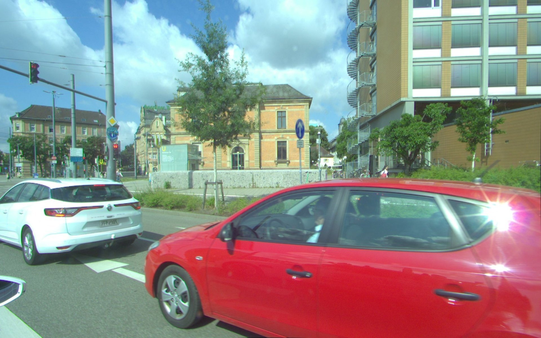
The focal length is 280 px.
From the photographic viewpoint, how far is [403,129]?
22933 mm

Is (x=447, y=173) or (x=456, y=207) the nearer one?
(x=456, y=207)

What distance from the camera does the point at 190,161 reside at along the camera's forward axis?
3141 cm

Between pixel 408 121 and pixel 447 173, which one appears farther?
pixel 408 121

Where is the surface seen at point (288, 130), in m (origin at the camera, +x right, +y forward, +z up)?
(2.50, 39.01, 5.96)

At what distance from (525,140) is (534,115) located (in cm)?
158

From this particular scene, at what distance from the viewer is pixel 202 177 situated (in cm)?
2218

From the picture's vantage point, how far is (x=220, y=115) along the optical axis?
10285 millimetres

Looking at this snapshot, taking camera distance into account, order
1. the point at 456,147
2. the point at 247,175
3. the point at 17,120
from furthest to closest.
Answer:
1. the point at 17,120
2. the point at 456,147
3. the point at 247,175

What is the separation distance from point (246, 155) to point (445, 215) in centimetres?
3648

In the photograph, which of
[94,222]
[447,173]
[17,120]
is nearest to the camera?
[94,222]

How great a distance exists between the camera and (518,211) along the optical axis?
1575mm

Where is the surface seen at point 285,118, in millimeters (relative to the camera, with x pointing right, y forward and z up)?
(2309, 44254, 8588)

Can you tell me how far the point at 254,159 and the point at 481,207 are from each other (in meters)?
37.2

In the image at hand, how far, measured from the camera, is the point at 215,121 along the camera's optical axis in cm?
1058

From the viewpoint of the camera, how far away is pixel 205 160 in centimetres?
3996

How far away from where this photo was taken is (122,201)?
525 cm

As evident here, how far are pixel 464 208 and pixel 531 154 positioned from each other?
22.4 m

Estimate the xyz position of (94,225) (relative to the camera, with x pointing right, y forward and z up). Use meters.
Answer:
(-3.04, 4.78, -0.85)

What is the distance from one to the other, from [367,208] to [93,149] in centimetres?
8939

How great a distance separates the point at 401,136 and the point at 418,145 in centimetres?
151

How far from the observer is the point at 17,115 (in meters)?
75.0

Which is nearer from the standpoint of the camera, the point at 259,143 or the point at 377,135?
the point at 377,135
